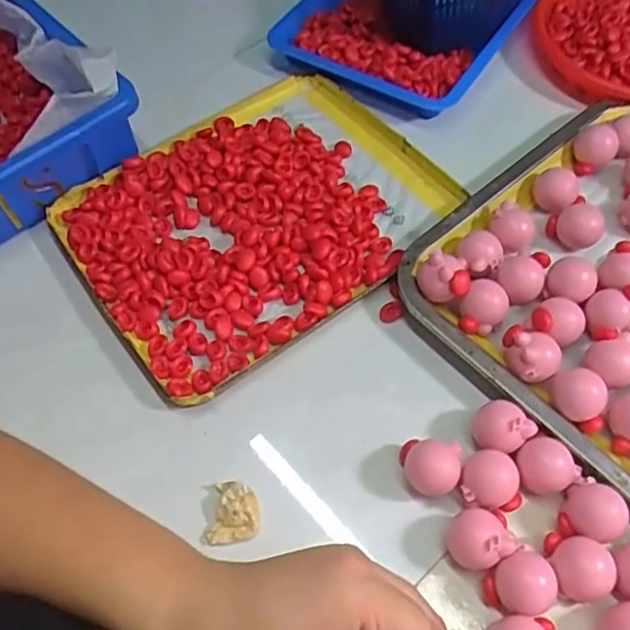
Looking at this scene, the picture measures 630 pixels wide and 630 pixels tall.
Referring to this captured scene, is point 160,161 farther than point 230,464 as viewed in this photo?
Yes

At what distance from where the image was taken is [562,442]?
347 millimetres

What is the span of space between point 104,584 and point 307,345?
18.3 centimetres

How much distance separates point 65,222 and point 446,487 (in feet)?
1.039

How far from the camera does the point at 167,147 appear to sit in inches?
19.42

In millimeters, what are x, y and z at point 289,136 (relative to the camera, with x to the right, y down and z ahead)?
(-20, -138, 492)

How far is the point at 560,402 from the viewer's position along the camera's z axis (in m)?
0.364

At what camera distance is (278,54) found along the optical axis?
0.564 m

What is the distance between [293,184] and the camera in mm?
462

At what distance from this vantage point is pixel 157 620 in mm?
256

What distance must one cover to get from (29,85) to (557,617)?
529 millimetres

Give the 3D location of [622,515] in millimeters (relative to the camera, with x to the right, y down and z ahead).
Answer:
(157, 103, 326)

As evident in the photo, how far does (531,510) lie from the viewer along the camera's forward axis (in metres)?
0.349

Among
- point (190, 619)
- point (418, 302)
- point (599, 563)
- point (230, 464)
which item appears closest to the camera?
point (190, 619)

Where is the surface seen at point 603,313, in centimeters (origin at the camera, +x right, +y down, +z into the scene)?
(17.6, -0.1, 38.7)

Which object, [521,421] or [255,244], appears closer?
[521,421]

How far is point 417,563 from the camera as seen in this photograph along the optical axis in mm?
337

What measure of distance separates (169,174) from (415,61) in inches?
8.90

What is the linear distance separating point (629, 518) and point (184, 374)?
0.259 metres

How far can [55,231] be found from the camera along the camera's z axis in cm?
45.7

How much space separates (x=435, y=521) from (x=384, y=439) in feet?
0.175

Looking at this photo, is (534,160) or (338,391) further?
(534,160)

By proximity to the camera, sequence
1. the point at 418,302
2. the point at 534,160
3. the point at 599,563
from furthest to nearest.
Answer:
the point at 534,160 > the point at 418,302 > the point at 599,563
